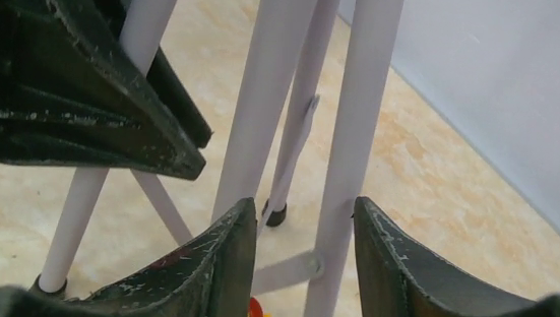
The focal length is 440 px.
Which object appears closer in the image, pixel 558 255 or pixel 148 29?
pixel 148 29

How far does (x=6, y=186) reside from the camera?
12.97 inches

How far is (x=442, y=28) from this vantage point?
540mm

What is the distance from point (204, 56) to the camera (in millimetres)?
477

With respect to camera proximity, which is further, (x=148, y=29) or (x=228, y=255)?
(x=148, y=29)

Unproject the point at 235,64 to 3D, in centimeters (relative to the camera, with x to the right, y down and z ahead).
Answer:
(-4.8, -10.3, 48.4)

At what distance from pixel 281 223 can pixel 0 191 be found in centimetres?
20.6

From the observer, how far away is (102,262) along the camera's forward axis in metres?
0.31

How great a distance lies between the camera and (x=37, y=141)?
0.17m

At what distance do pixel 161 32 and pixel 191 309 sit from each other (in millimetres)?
115

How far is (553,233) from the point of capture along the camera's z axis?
1.538ft

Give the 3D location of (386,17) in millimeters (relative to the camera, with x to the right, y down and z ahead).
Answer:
(32, -42, 128)

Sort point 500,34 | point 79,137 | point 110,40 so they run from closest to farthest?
1. point 110,40
2. point 79,137
3. point 500,34

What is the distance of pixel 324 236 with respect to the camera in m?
0.16

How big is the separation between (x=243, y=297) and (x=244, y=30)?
45.3 cm

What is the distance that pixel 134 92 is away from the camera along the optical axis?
0.16 meters

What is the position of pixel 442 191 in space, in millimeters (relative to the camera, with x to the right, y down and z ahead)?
(174, 35, 457)

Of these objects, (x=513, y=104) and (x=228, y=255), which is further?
(x=513, y=104)

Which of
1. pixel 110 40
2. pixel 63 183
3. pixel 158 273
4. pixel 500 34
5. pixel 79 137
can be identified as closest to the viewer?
pixel 158 273

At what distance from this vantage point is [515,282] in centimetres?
40.9

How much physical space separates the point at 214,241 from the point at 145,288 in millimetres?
27

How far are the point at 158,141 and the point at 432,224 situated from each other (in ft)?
1.07
